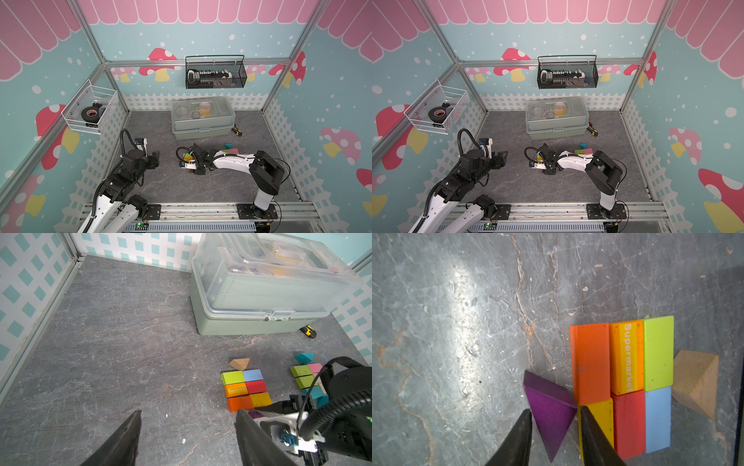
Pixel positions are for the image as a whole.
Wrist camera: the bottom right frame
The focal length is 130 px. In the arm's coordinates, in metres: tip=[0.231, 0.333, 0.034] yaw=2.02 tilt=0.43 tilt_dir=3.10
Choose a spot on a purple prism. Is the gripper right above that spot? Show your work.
Purple prism: pixel (548, 414)
Going straight down, the gripper lands at: (555, 420)
Gap right in the image ≈ -0.007 m
Gap up in the image ≈ 0.009 m
Image right, in the arm's axes = (cos(yaw), sin(yaw)) = (cos(2.02), sin(2.02)) = (-0.434, 0.901)
Image up, in the arm's axes = (-sin(yaw), cos(yaw)) = (-0.901, -0.434)
Move = gap right · image right + gap up · image up = -0.007 · (-0.434, 0.901) + 0.009 · (-0.901, -0.434) = (-0.005, -0.010) m
New position = tip + move = (0.231, 0.333) + (-0.005, -0.010) = (0.226, 0.323) m
Length of the move = √((-0.005)² + (-0.010)²) = 0.011 m
Lined up (within 0.02 m)? 0.011 < 0.02, so yes
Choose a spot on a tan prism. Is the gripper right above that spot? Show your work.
Tan prism: pixel (694, 382)
Going straight down, the gripper lands at: (555, 420)
Gap right in the image ≈ 0.118 m
Gap up in the image ≈ 0.021 m
Image right, in the arm's axes = (cos(yaw), sin(yaw)) = (cos(2.02), sin(2.02)) = (-0.434, 0.901)
Image up, in the arm's axes = (-sin(yaw), cos(yaw)) = (-0.901, -0.434)
Move = gap right · image right + gap up · image up = 0.118 · (-0.434, 0.901) + 0.021 · (-0.901, -0.434) = (-0.070, 0.097) m
New position = tip + move = (0.231, 0.333) + (-0.070, 0.097) = (0.161, 0.430) m
Length of the move = √((-0.070)² + 0.097²) = 0.120 m
Lined up (within 0.02 m)? 0.120 ≥ 0.02, so no
